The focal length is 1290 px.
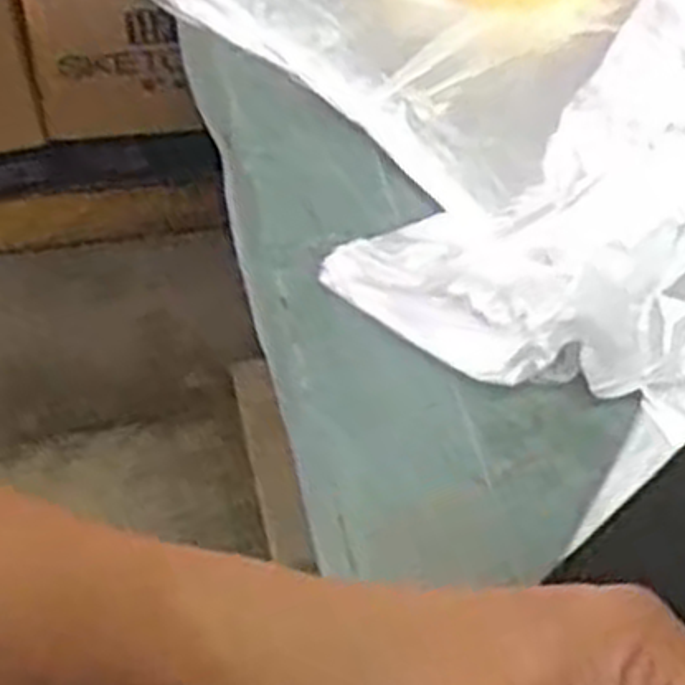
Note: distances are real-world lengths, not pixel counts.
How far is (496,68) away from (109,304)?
137.1 cm

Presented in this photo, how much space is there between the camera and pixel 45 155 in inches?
71.06

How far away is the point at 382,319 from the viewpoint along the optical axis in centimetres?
61.8

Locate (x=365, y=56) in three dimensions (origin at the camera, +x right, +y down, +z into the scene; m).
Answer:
(0.013, -0.152, 0.699)

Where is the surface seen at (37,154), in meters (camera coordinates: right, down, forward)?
(-0.412, -0.254, 1.798)

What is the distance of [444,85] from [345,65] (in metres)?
0.06

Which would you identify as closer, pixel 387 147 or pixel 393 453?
pixel 393 453

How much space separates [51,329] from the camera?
79.07 inches

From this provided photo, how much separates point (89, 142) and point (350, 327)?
123.8 centimetres

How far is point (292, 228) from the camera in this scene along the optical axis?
65.1 centimetres

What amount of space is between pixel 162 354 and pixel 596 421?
152.0 centimetres

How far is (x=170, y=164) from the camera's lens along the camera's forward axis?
1.81m

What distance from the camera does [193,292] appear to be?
197.1cm

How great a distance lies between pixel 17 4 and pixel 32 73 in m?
0.09

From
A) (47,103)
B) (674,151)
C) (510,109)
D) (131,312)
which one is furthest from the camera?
(131,312)

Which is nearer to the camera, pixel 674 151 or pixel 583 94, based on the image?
pixel 674 151

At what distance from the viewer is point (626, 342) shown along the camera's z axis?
1.692 ft

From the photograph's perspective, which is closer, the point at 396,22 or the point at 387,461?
the point at 387,461

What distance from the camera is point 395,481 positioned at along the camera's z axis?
0.60 metres

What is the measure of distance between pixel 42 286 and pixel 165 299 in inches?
7.15

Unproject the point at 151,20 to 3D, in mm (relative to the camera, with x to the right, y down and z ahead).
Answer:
(-229, -387, 1598)

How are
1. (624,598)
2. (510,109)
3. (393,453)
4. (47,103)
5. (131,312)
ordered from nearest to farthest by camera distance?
(624,598), (393,453), (510,109), (47,103), (131,312)

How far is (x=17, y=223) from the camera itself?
1.87 metres
